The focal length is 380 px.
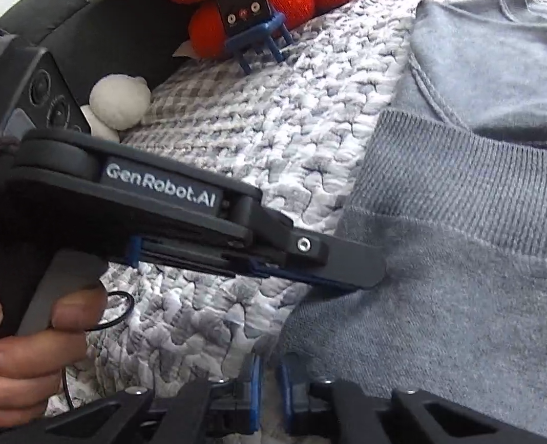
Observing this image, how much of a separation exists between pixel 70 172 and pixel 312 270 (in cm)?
9.7

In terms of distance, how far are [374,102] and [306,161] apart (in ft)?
0.227

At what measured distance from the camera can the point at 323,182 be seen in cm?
22.9

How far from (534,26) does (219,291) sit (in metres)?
0.311

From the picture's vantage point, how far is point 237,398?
93 mm

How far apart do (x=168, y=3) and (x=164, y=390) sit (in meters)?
0.741

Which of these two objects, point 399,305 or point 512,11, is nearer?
point 399,305

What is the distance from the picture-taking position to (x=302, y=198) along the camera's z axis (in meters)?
0.228

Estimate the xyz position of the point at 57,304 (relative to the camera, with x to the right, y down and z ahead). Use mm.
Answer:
(-85, 30, 130)

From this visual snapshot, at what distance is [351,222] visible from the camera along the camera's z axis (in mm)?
193

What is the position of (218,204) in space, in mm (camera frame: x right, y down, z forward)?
(-17, -6, 119)

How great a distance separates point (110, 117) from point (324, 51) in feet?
1.158

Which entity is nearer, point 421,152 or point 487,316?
point 487,316

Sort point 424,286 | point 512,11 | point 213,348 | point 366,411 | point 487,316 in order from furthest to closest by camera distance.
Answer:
1. point 512,11
2. point 213,348
3. point 424,286
4. point 487,316
5. point 366,411

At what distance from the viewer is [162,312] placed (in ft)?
0.754

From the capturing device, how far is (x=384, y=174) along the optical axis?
0.646 ft

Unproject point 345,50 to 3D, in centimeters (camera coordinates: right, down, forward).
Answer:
(7.1, -17.0, 34.5)

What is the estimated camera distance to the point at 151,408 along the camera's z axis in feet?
0.261

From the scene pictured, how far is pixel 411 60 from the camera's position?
0.838 feet

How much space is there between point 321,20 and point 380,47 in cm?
18.8

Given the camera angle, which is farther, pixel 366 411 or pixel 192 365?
pixel 192 365

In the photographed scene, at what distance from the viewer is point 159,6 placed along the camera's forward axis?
665mm

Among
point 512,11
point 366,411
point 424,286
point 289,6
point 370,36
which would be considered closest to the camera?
point 366,411
